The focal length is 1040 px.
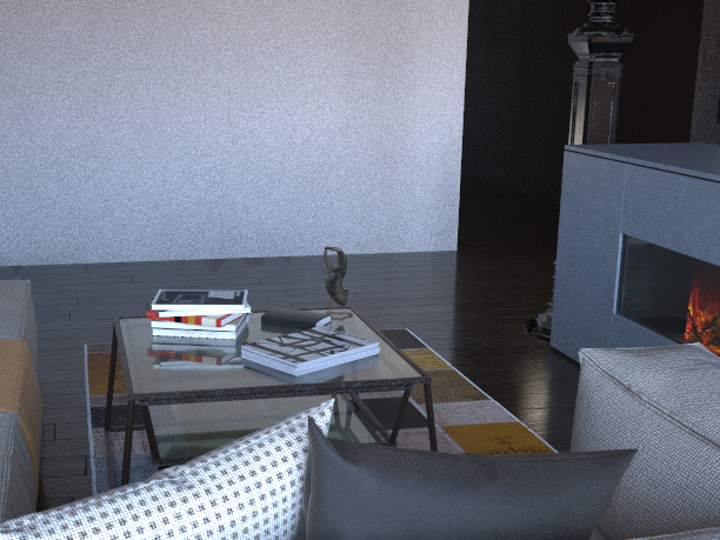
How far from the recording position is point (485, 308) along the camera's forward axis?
506 cm

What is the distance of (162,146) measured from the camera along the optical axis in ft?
19.4

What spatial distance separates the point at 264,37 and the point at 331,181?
0.92 m

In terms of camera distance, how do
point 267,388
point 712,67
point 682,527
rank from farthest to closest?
point 712,67
point 267,388
point 682,527

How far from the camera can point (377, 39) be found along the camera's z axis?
20.1 ft

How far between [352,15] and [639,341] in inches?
120

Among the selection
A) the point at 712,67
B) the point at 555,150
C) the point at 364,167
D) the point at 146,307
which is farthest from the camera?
the point at 555,150

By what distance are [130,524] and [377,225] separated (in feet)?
17.1

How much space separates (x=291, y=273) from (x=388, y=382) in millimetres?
3194

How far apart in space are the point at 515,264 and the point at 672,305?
2.58m

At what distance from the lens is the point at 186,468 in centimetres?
127

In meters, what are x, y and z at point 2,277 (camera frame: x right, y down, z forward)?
(-1.93, 0.04, 5.52)

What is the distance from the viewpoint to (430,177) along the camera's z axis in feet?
20.9

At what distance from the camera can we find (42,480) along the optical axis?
2.92 m

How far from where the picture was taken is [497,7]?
31.6 ft

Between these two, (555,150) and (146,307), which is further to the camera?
(555,150)

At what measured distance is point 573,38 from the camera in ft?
14.7

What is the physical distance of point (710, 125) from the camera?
22.3 ft

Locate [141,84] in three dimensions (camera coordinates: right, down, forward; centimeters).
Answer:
(-122, -104, 580)

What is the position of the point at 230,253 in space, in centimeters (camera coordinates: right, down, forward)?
(-77, -10, 614)

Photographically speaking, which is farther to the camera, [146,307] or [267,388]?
[146,307]

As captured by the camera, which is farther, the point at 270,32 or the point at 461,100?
the point at 461,100

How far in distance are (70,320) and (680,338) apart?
2634mm
